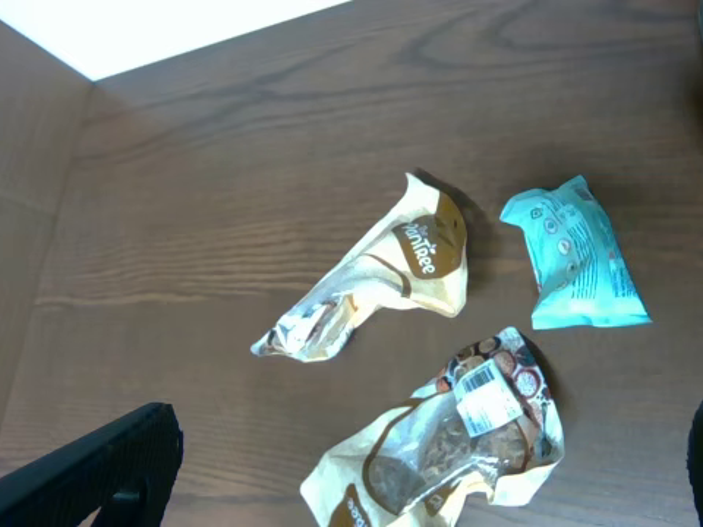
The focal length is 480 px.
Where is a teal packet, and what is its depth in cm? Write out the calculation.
Pixel: (588, 297)
Opposite edges: (552, 191), (592, 325)
Size in pixels = sqrt((592 - 552)**2 + (325 - 191)**2) = 140 px
Actual size ~ 10.2 cm
Distance from the camera = focal length * actual size / size in pixels = 480 * 10.2 / 140 = 35.0 cm
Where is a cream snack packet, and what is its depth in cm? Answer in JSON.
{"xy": [399, 271], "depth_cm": 37.3}
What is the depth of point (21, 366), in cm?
58.8
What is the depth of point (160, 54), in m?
0.65
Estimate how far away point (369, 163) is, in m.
0.48
